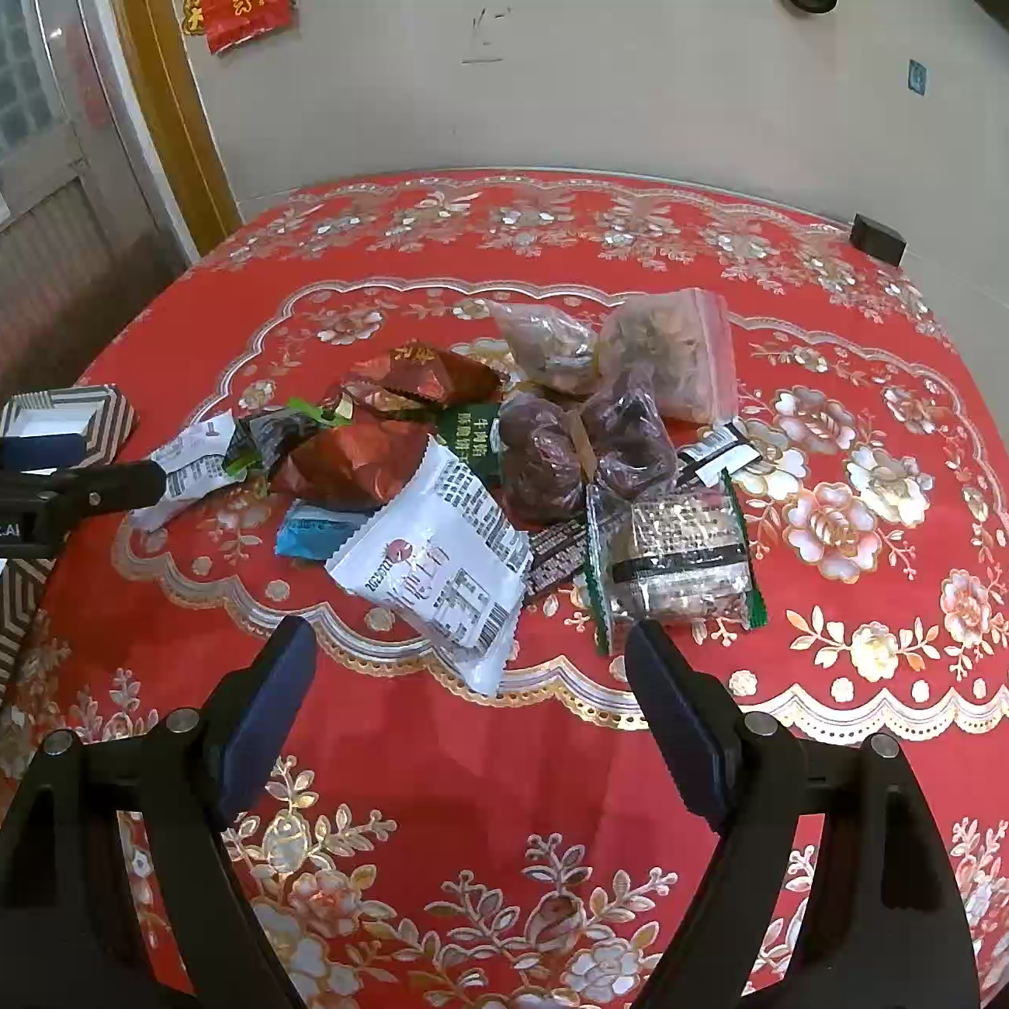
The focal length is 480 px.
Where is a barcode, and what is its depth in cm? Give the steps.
Location: (499, 615)
Endpoints: (480, 651), (502, 607)
Span in the image = sqrt((502 - 480)^2 + (651 - 607)^2) = 49 px
Real span ≈ 1.7 cm
Depth = focal length * real span / span in the image = 480 * 1.7 / 49 = 16.7 cm
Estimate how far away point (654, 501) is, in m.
0.170
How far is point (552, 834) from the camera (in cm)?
13.6
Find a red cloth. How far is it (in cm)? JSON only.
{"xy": [529, 810], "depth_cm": 14.2}
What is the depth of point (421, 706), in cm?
16.8
